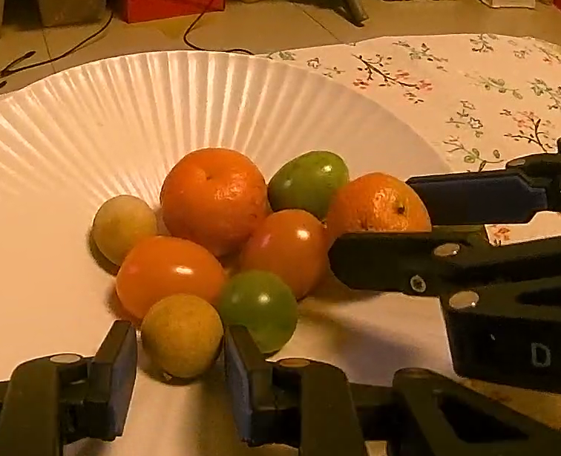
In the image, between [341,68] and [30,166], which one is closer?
[30,166]

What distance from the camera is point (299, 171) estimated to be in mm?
211

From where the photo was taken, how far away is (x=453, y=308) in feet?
0.38

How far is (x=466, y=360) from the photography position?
117mm

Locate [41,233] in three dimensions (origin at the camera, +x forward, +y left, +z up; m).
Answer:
(0.195, 0.090, -0.002)

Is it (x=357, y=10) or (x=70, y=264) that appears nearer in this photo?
(x=70, y=264)

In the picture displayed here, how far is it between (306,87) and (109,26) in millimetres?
921

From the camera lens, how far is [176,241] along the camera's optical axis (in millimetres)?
183

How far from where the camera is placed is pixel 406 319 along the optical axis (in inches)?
7.20

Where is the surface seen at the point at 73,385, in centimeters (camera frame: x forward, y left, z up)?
(10.1, 4.0, -3.2)

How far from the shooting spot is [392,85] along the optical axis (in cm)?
33.9

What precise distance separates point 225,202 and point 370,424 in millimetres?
116

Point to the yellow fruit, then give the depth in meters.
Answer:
[182,335], 0.157 meters

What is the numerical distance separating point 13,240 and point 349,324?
12.4 cm

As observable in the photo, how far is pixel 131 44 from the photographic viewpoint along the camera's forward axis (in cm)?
98.9

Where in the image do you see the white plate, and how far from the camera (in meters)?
[18,177], 0.200 meters

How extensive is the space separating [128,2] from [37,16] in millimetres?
206

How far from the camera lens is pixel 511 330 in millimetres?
105

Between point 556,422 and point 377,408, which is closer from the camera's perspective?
point 377,408
